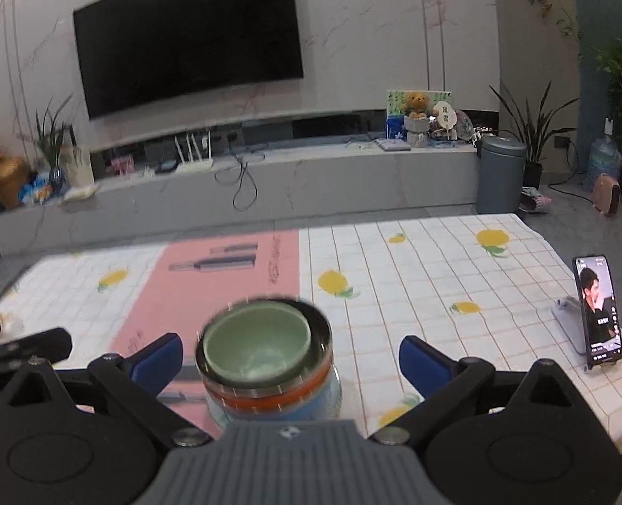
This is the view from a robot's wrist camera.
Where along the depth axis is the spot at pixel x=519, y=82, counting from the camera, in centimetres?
158.4 cm.

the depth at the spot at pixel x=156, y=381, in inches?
4.0 in.

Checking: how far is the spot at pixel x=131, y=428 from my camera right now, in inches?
2.1 in.

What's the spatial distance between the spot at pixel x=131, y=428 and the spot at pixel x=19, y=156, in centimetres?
248.4 cm.

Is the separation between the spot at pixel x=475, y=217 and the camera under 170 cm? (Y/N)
Y.

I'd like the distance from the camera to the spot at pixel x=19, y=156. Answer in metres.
1.571 m.

